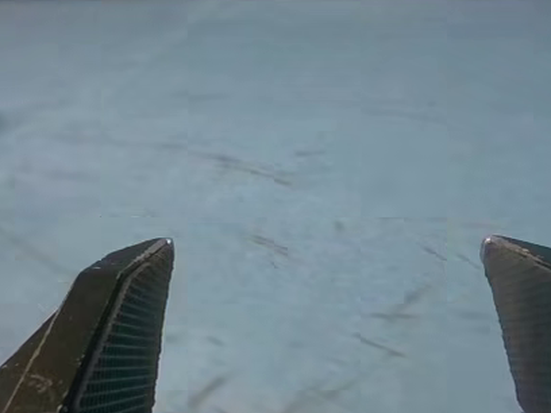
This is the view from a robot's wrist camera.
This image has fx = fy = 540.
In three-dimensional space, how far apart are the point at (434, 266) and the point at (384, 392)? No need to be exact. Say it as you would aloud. six centimetres
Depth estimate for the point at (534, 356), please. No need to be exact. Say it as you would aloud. nine centimetres
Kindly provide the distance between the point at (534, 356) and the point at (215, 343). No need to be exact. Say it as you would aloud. thirteen centimetres
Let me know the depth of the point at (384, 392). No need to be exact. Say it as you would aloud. seventeen centimetres
